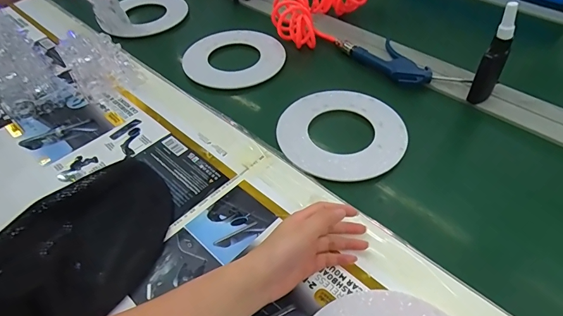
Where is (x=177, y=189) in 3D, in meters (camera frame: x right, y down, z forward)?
(-0.143, 0.043, 0.524)

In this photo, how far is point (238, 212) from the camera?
19.22 inches

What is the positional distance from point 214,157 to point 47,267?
255 mm

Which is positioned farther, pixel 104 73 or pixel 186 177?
pixel 104 73

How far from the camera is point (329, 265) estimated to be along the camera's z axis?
16.89 inches

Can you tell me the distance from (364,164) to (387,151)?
4.5cm

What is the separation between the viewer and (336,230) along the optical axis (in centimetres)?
44.6

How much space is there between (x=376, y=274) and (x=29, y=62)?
2.128 ft

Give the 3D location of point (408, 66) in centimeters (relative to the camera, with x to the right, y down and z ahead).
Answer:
(22.6, -16.4, 67.5)

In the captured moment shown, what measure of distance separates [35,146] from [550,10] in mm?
1055

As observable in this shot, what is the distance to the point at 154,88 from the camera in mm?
697

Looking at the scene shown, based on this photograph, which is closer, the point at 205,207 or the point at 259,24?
the point at 205,207

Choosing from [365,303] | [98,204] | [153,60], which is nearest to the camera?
[365,303]

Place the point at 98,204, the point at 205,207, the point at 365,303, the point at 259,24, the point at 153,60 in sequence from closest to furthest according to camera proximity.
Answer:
1. the point at 365,303
2. the point at 98,204
3. the point at 205,207
4. the point at 153,60
5. the point at 259,24

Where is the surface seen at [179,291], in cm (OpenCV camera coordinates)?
(-9.4, 12.4, 35.3)

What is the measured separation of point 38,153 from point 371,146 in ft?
1.67

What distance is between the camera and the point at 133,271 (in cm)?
43.0

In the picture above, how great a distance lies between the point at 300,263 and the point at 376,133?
0.906 ft

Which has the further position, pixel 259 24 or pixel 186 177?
pixel 259 24

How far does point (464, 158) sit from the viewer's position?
62.3cm

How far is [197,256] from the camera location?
0.45m

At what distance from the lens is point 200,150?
1.866 feet

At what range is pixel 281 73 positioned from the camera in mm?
712
